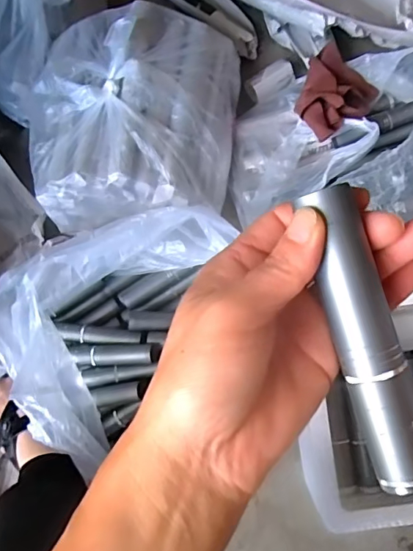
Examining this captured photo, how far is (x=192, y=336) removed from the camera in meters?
0.19

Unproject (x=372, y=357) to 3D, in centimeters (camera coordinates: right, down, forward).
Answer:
(7.0, 3.5, 20.7)

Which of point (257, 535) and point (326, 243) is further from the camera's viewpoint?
point (257, 535)

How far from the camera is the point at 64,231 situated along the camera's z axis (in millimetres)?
723

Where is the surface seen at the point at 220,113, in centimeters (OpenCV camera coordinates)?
(2.0, -22.7, 68.9)

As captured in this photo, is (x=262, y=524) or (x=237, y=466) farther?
(x=262, y=524)

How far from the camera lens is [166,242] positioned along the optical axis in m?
0.66

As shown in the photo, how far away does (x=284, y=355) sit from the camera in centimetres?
21.6

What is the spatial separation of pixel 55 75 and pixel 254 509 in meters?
0.64

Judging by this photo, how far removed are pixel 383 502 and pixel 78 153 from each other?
0.54 meters

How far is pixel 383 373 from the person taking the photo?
0.21 metres

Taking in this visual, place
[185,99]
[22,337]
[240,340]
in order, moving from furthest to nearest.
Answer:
1. [185,99]
2. [22,337]
3. [240,340]

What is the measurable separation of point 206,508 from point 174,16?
0.68 metres

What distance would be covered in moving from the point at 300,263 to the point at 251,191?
1.650 feet

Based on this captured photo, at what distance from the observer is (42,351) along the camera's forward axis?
56.7 centimetres

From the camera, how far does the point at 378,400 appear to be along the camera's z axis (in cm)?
20.7

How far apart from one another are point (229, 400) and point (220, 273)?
57 millimetres

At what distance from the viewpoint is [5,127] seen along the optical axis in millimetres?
774

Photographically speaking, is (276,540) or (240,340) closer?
(240,340)

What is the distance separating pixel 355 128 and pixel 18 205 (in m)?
0.50

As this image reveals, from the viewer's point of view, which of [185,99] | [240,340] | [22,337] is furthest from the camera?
[185,99]

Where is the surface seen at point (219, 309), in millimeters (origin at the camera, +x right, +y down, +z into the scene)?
(5, 13, 188)

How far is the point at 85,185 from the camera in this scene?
62.9 centimetres
